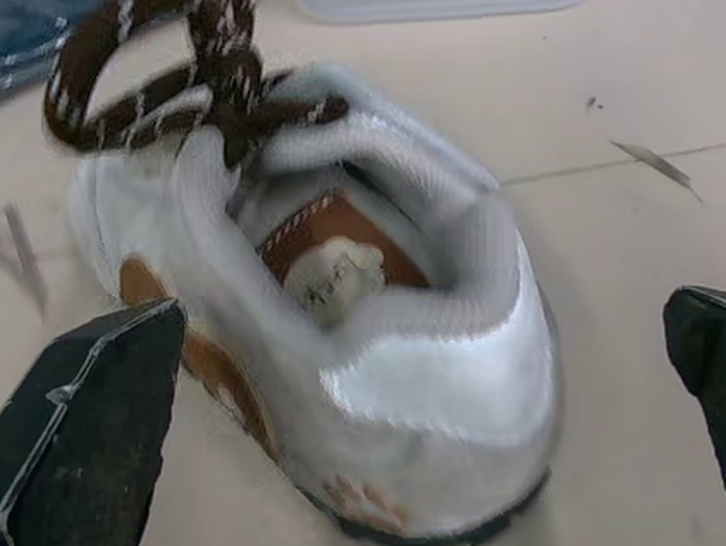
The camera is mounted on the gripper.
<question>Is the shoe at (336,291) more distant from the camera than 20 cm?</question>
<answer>No.</answer>
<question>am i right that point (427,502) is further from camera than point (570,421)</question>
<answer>No.</answer>
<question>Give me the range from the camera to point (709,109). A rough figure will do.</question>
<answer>22 cm.</answer>
